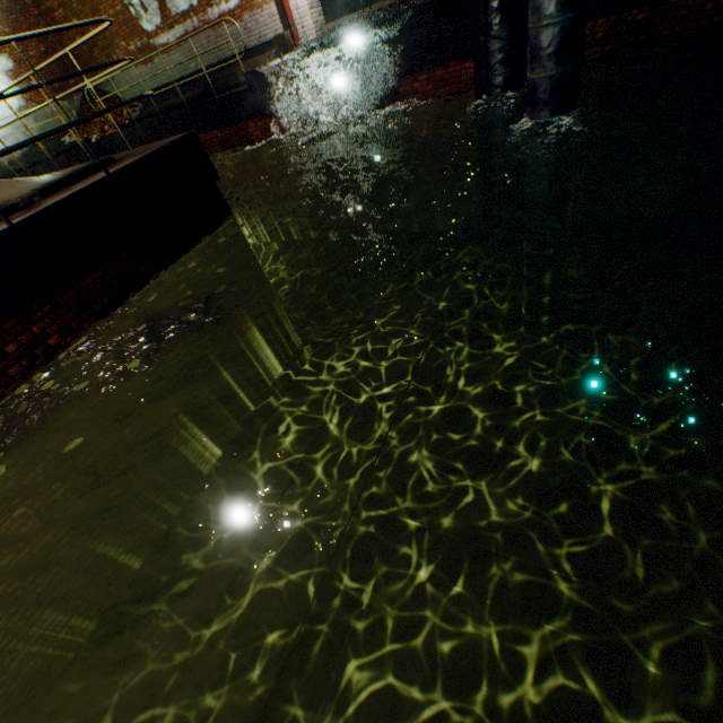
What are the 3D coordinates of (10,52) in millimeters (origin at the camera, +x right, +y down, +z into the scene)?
(-11856, -10443, 12219)

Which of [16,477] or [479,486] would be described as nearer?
[16,477]

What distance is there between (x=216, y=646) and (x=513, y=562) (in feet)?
13.9

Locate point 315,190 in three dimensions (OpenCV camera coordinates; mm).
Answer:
(-1351, -5052, 10672)

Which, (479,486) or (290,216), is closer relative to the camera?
(479,486)

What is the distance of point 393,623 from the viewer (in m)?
4.91

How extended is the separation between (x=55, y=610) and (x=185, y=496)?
1.92m

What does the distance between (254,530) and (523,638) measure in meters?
4.03

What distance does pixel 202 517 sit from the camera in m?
5.92

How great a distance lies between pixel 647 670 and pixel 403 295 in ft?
26.1

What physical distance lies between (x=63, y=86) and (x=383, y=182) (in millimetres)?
13448

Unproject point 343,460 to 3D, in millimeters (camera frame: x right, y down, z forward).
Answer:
(-319, 1802, 6590)

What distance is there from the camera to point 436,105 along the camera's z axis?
7875 millimetres

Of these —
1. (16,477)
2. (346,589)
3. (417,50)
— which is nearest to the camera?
(16,477)

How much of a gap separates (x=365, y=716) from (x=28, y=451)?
16.4 ft

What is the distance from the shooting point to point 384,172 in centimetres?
962

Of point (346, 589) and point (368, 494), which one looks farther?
point (368, 494)

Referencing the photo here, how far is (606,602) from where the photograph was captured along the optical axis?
14.2ft

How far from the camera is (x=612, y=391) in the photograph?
6387 mm

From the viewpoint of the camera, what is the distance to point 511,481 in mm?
5781

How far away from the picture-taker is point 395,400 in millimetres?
7273

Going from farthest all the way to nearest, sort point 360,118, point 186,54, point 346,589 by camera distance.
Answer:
point 186,54, point 360,118, point 346,589

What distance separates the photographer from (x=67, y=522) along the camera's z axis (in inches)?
177
